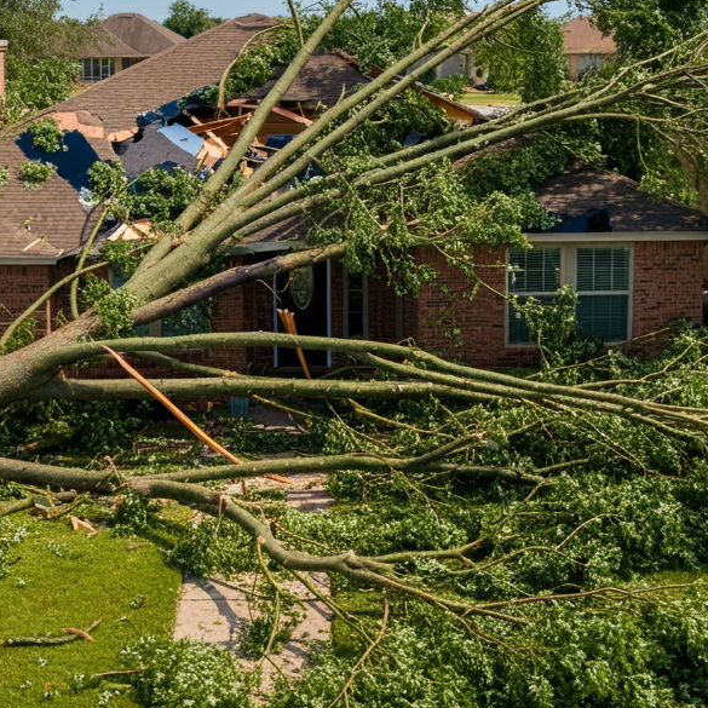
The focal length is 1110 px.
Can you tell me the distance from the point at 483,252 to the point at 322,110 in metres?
3.36

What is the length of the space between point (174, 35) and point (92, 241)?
50.4 m

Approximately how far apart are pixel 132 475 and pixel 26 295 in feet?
12.9

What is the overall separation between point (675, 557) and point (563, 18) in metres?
8.87

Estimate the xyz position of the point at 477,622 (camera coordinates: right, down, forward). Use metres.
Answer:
(0.87, 1.89, 8.11)

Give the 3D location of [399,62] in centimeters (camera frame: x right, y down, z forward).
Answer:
(59, -369, 1384)

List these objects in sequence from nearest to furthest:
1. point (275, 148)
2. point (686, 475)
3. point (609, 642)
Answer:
point (609, 642), point (686, 475), point (275, 148)

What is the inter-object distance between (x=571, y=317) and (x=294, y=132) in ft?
16.8

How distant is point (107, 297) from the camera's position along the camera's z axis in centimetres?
1142

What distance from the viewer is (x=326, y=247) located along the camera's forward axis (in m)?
12.7

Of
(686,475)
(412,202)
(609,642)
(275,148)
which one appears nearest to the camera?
(609,642)

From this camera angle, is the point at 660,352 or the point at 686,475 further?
the point at 660,352

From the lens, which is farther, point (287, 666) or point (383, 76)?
point (383, 76)

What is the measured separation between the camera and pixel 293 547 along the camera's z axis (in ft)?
31.0

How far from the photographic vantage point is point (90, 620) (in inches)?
349

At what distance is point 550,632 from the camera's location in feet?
25.3

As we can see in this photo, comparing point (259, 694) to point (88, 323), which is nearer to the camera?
point (259, 694)

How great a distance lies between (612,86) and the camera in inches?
546

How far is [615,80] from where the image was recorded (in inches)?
541

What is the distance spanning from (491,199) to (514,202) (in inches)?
15.5

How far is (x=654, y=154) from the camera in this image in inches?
604

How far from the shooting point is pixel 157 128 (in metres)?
15.7

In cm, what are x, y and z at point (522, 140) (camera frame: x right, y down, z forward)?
(225, -285, 1477)
